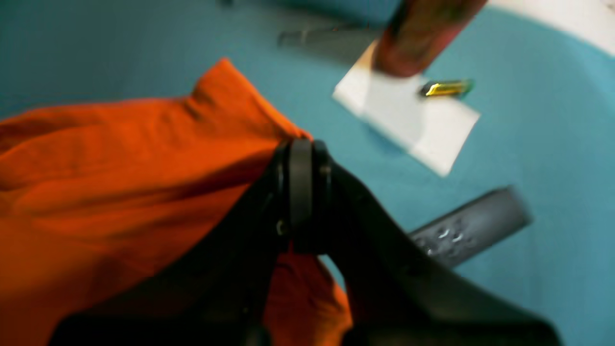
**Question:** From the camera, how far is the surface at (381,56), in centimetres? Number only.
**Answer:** 26.7

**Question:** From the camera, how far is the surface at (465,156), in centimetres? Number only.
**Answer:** 26.8

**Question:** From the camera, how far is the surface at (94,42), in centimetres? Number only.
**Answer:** 23.3

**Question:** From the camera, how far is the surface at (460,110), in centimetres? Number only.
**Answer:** 27.9

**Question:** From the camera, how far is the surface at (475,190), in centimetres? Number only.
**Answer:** 25.9

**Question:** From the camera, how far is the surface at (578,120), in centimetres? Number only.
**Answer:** 30.4

